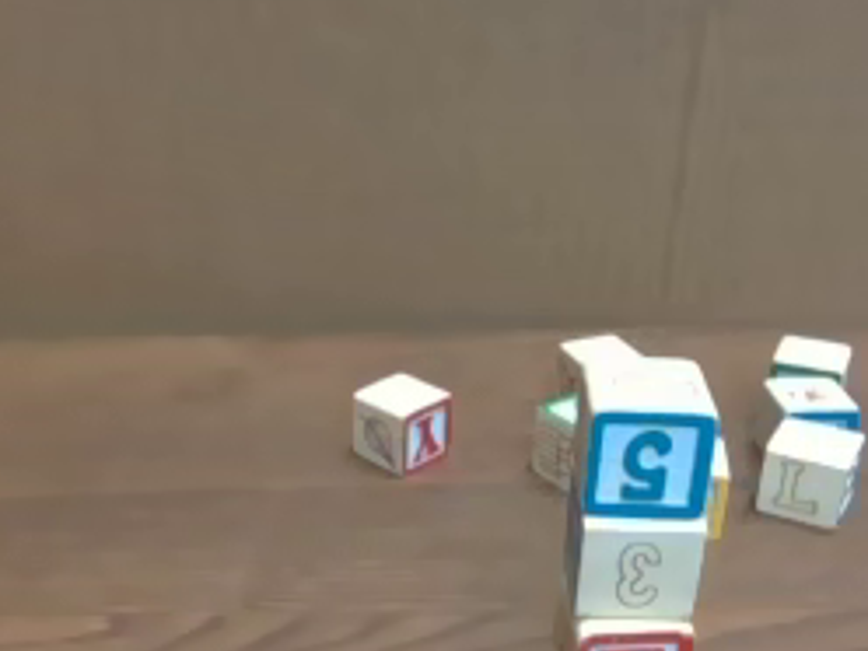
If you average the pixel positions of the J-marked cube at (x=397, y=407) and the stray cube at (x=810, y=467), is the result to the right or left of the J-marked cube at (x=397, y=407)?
right

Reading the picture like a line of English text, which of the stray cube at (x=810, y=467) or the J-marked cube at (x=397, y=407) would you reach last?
the stray cube

